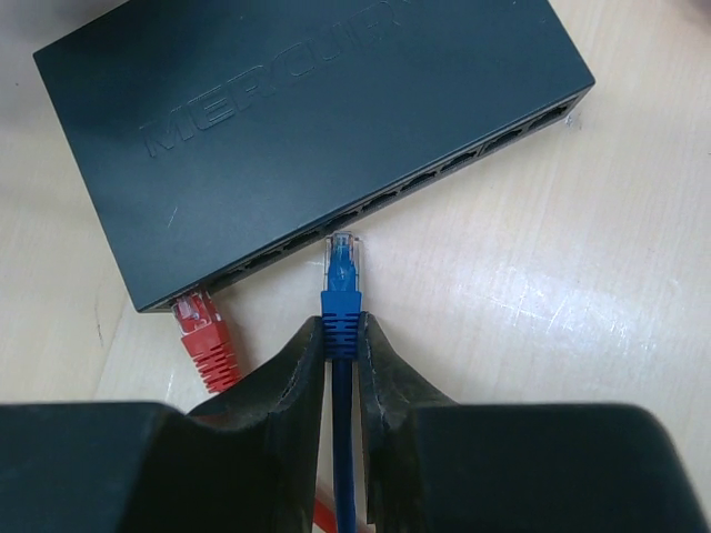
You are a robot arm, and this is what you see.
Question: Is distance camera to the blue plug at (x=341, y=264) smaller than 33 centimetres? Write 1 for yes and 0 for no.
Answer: 1

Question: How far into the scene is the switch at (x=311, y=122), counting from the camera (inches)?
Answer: 5 inches

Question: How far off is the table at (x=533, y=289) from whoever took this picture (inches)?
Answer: 6 inches

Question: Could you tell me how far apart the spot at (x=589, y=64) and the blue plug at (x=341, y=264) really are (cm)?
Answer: 11 centimetres

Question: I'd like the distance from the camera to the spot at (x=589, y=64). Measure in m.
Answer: 0.15 metres

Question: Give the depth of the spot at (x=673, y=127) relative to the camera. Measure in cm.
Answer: 15 centimetres

